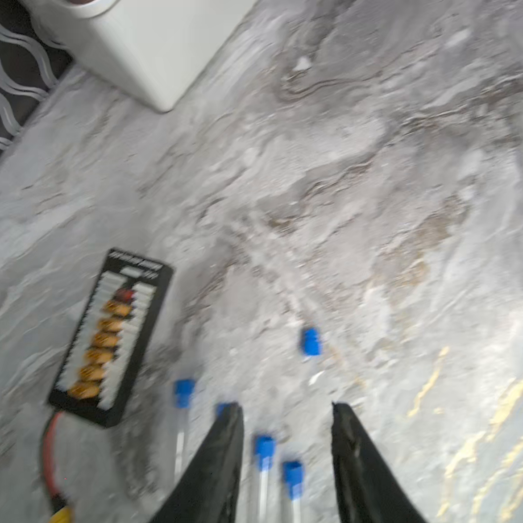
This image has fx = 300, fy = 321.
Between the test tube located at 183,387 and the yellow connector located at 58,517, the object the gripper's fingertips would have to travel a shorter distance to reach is the test tube.
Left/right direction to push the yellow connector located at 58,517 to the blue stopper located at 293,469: right.
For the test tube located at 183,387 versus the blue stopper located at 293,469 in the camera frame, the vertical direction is up.
